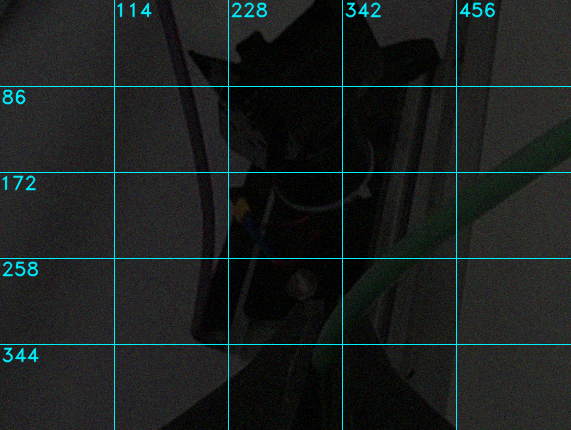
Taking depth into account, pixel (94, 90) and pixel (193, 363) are 28 centimetres apart.
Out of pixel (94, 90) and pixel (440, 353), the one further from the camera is pixel (94, 90).
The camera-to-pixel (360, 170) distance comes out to 46 centimetres.
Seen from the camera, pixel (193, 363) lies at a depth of 46 centimetres.
